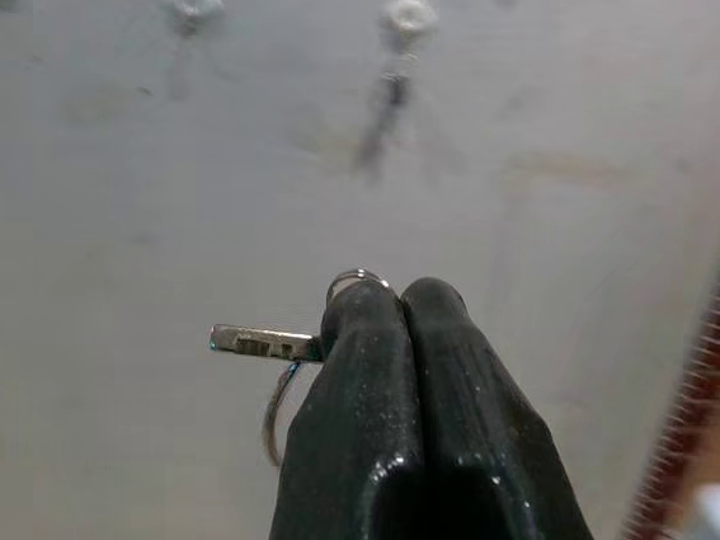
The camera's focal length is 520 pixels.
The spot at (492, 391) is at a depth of 6.4 cm.
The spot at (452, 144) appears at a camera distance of 61.2 cm.
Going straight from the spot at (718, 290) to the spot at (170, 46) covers 76.8 cm.
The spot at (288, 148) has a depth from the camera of 60.8 cm.
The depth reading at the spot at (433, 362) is 7.0 cm.
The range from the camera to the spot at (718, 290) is 70.8 cm.
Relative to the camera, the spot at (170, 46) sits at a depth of 56.1 cm.
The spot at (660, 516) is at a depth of 83.2 cm.
